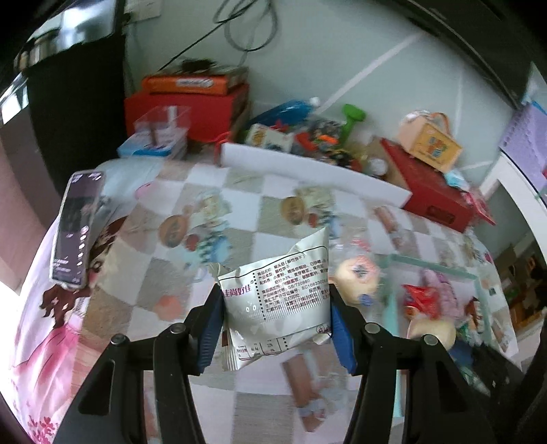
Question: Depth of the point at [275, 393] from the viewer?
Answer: 16.7 centimetres

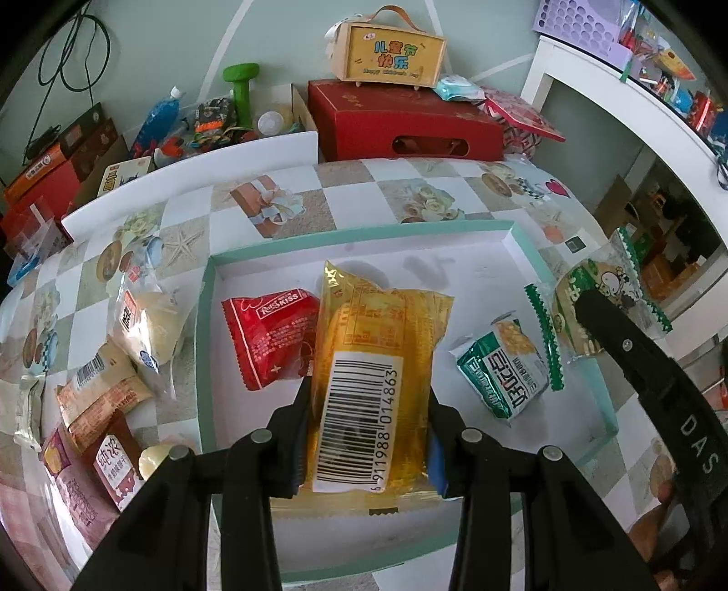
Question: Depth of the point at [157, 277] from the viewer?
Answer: 21.1 centimetres

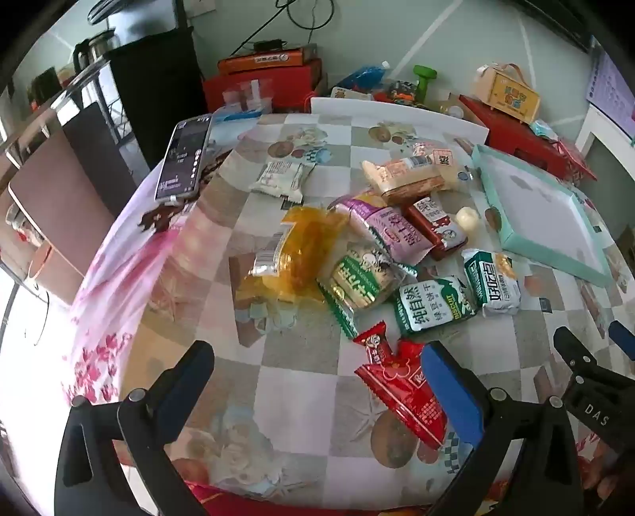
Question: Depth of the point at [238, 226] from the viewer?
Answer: 25.5 centimetres

